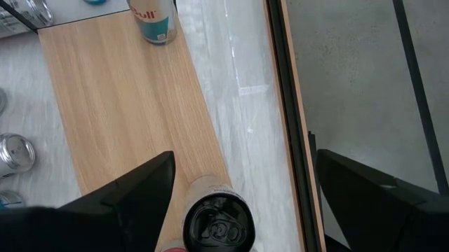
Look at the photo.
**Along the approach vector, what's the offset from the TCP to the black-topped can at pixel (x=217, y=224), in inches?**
1.3in

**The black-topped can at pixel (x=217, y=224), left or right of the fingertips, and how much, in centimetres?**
1.4cm to the left

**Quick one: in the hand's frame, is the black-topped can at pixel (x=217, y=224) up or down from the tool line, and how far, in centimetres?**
6.8cm down

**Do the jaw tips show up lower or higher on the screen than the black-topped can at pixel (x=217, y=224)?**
higher

